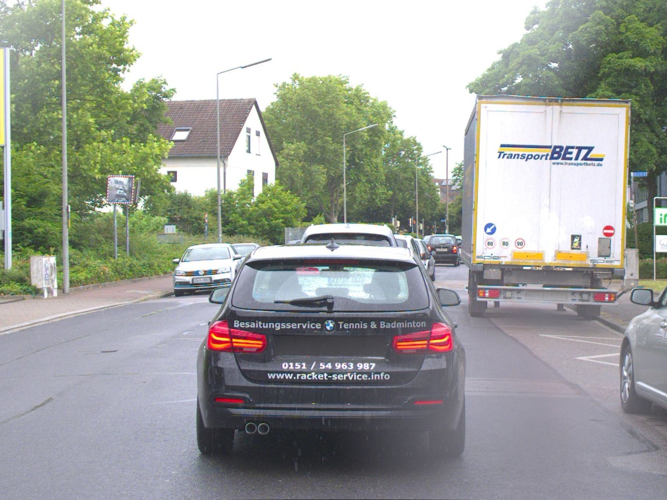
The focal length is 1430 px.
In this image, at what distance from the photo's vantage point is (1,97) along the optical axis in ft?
119

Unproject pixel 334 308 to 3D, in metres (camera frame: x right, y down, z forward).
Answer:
(0.00, 0.35, 8.64)

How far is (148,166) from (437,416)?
39610 millimetres

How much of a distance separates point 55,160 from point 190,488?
128 ft

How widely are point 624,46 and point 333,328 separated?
150ft

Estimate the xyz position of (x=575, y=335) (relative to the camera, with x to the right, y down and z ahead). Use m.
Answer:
(3.75, 1.32, 22.13)

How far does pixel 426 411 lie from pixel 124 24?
4226cm

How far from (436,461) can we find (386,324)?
3.03 ft

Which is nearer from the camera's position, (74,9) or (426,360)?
(426,360)

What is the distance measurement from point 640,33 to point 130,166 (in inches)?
755

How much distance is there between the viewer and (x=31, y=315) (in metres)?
28.6

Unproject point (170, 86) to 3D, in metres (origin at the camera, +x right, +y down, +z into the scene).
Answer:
(-6.47, -6.46, 56.61)

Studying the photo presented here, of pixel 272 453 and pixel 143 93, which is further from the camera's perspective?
pixel 143 93

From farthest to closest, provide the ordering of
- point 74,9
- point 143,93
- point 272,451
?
1. point 143,93
2. point 74,9
3. point 272,451

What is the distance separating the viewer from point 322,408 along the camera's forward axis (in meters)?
8.53

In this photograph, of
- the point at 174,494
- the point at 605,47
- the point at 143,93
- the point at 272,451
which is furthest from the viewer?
the point at 605,47

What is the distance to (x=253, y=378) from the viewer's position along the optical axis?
337 inches

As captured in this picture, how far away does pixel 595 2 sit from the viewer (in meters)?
53.3

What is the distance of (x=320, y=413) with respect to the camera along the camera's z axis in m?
8.32

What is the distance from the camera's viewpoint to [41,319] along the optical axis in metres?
27.3

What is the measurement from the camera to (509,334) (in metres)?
21.7

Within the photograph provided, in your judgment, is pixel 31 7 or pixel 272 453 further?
pixel 31 7

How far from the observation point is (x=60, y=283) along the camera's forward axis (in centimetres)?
3553
